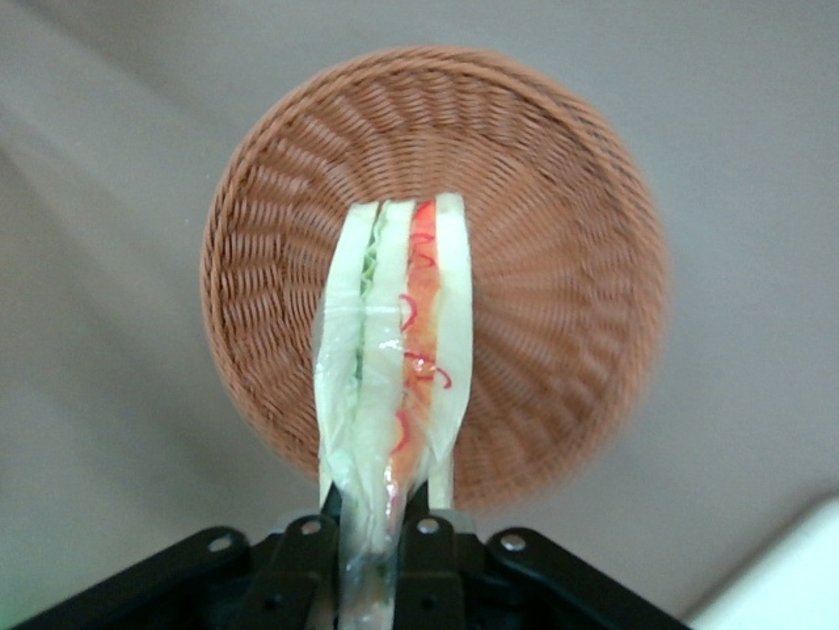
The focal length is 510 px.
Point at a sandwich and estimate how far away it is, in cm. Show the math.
Location: (393, 355)
Edges: (316, 411), (464, 411)
Size in the image = 464 - 316 = 148 px
True size: about 4.2 cm
Distance from the camera = focal length * true size / size in the image = 510 * 4.2 / 148 = 14.5 cm
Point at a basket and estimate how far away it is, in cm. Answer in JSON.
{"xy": [551, 289], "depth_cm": 34.6}
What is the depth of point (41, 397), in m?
0.435
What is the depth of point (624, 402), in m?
0.305
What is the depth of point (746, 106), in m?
0.324
